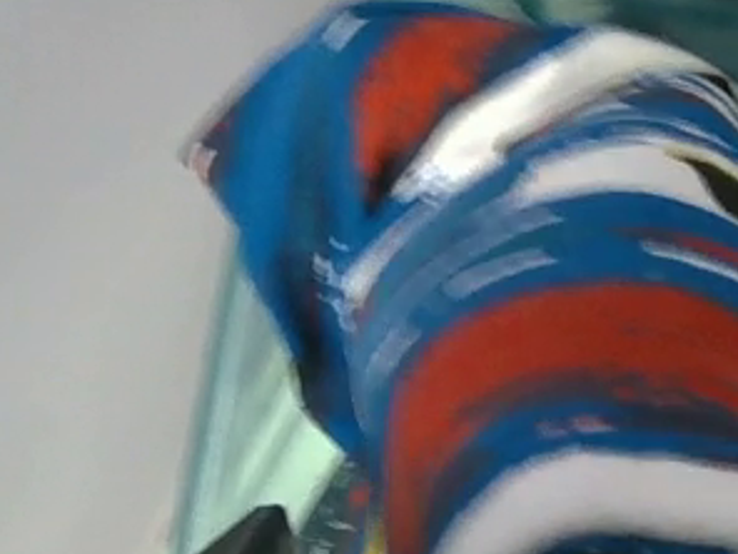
1. Which one is closer to the lens, the spot at pixel (88, 520) or the spot at pixel (676, 165), in this image?
The spot at pixel (676, 165).
2. Of the spot at pixel (649, 515) and the spot at pixel (228, 363), which one is farther from the camera?
The spot at pixel (228, 363).
3. What's the camera depth reading for the spot at pixel (512, 520)? Roughly is fine. Spell it out.
Ten centimetres.
